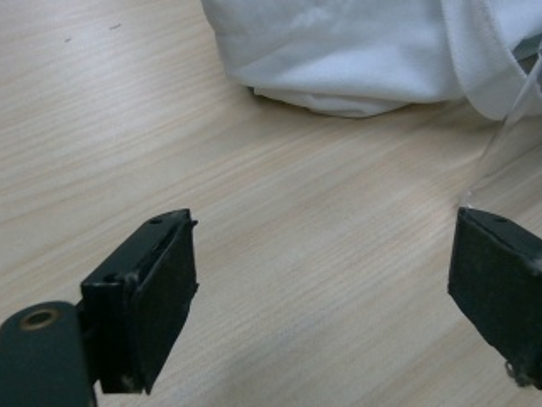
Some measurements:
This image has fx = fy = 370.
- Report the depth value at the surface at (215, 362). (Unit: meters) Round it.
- about 0.13 m
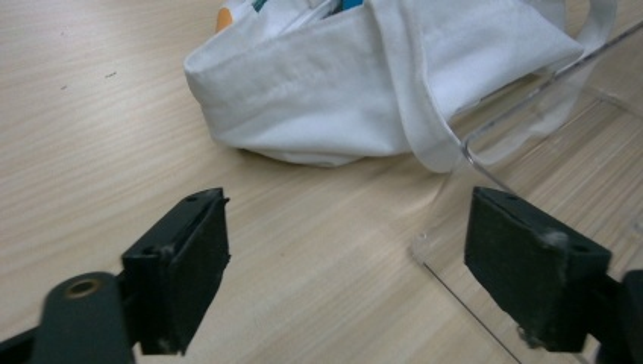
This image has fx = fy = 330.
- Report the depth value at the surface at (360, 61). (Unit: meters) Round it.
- about 0.19 m
